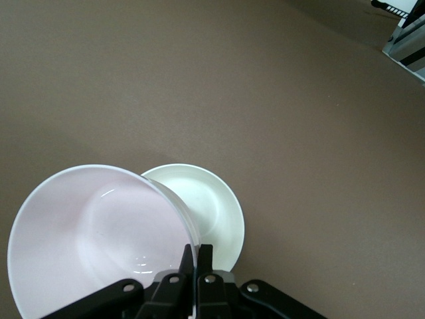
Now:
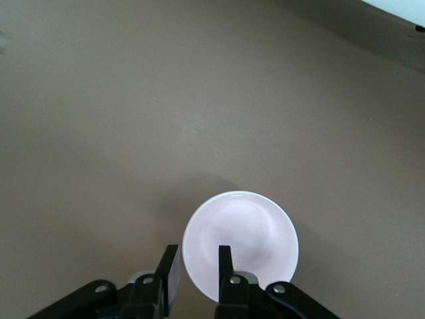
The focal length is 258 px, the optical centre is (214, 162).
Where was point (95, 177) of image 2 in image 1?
[14, 150]
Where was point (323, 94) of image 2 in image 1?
[279, 68]
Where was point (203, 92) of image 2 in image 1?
[148, 58]
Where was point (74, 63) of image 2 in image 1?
out of view
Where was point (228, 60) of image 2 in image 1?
[177, 25]
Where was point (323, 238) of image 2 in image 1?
[276, 223]
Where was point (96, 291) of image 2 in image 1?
on the gripper
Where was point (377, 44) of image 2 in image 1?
[334, 18]
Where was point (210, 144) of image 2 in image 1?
[154, 117]
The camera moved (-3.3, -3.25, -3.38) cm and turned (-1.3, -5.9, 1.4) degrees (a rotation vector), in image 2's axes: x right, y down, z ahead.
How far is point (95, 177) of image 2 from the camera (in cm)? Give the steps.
Match in image 1: (14, 150)
Lens distortion: small
Corrected for the turn = (14, 150) rotated by (1.3, 5.9, -1.4) degrees = (53, 149)
Disparity in x = 53 - 95 = -42 px
Pixels from centre = 53 - 214 = -161 px
Depth = (focal length * move right - pixels from centre * move ahead) / disparity = (258 * (-3.3) - (-161) * (-3.38)) / (-42) = (-851.4 - 544.18) / (-42) = -1395.58 / (-42) = 33.2 cm
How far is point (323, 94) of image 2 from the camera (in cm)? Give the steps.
Match in image 1: (279, 68)
Lens distortion: small
Corrected for the turn = (279, 68) rotated by (1.3, 5.9, -1.4) degrees = (306, 56)
Disparity in y = 56 - 94 = -38 px
Pixels from centre = 56 - 162 = -106 px
Depth = (focal length * move down - pixels from centre * move ahead) / disparity = (258 * (-3.25) - (-106) * (-3.38)) / (-38) = (-838.5 - 358.28) / (-38) = -1196.78 / (-38) = 31.5 cm
